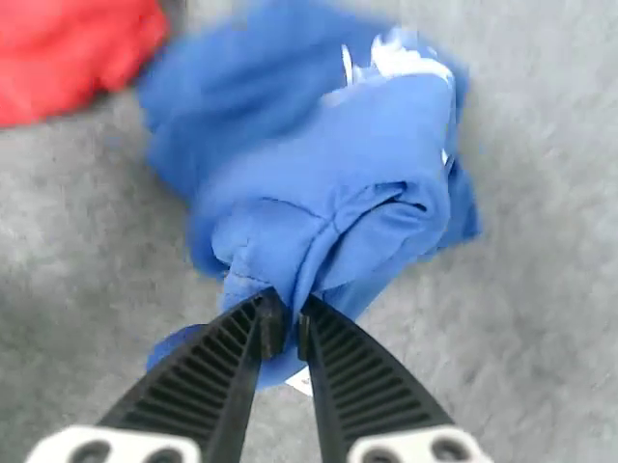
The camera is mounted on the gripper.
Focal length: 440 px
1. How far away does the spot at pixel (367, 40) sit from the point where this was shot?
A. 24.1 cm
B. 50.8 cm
A
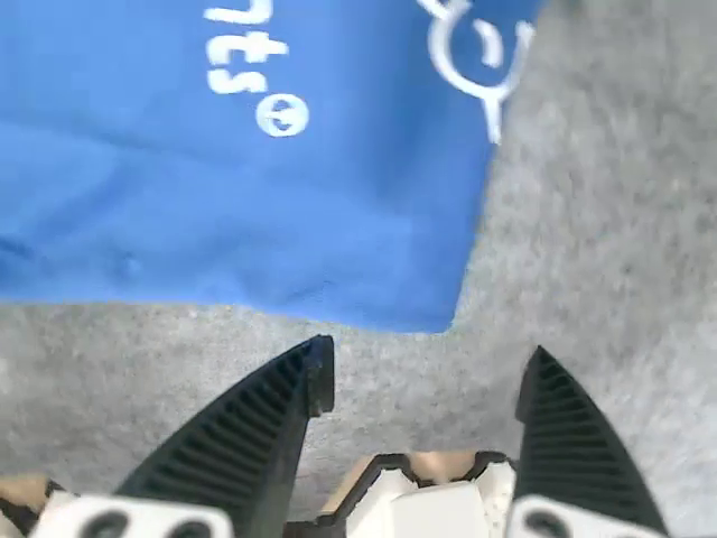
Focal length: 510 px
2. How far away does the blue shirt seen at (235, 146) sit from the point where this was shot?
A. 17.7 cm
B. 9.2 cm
A
